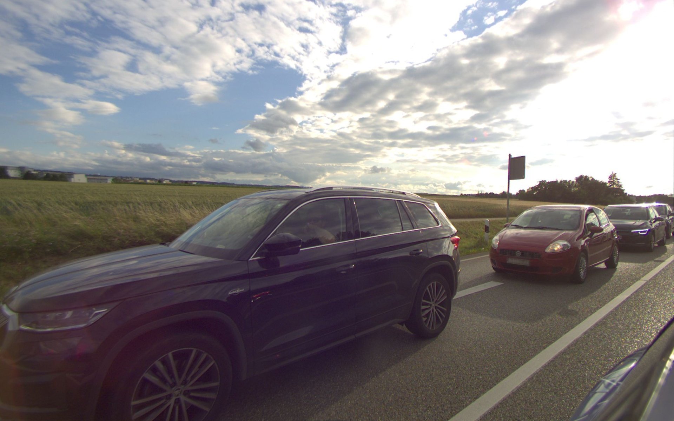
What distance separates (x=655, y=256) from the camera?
9435 millimetres

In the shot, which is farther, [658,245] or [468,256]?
[658,245]

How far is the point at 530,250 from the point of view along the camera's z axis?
6.61 m

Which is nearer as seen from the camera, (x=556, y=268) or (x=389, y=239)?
(x=389, y=239)

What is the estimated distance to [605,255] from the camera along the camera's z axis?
718cm

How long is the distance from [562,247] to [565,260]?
0.86 feet

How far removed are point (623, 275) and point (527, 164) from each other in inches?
367

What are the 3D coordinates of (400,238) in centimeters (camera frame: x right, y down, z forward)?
(73, 32, 371)

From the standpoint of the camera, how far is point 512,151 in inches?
631

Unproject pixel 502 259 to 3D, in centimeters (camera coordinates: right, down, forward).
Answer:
(340, 102, 697)

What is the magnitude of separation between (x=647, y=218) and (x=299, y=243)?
503 inches

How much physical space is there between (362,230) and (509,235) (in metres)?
5.15

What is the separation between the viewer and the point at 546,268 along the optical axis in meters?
6.42

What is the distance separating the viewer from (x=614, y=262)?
810cm

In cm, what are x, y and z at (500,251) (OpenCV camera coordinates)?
(338, 87, 701)

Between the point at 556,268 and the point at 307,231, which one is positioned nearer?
the point at 307,231

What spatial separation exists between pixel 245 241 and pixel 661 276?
8060 millimetres

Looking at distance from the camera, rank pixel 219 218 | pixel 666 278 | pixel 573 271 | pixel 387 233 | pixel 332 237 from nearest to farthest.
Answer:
pixel 332 237, pixel 387 233, pixel 219 218, pixel 573 271, pixel 666 278

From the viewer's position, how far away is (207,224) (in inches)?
142

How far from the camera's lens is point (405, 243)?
368 centimetres

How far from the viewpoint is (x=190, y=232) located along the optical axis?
3447 mm

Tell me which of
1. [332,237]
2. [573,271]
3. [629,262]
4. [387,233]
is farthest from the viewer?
[629,262]

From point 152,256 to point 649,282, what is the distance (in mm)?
8174
